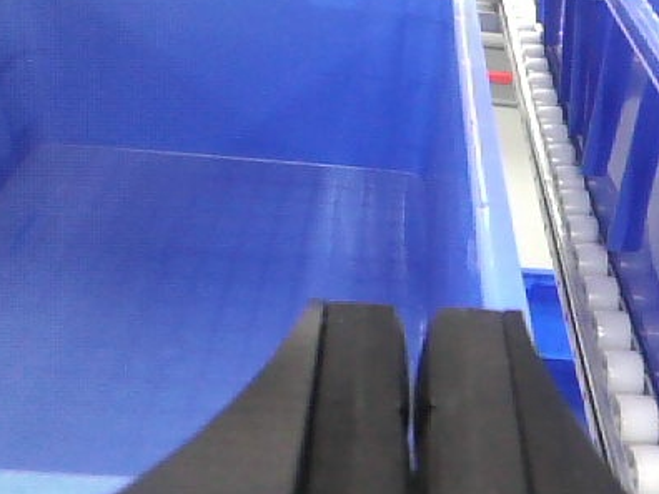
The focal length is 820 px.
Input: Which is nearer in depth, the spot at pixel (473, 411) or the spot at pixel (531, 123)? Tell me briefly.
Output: The spot at pixel (473, 411), by the look of it.
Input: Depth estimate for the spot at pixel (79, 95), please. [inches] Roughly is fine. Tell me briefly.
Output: Around 24 inches.
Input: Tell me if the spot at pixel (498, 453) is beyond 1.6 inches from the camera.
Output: yes
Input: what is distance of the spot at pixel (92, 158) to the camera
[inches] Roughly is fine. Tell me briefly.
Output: About 24 inches.
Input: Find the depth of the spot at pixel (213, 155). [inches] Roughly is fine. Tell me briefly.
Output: Close to 25 inches.
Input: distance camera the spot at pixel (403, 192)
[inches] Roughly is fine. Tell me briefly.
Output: Somewhere near 24 inches.
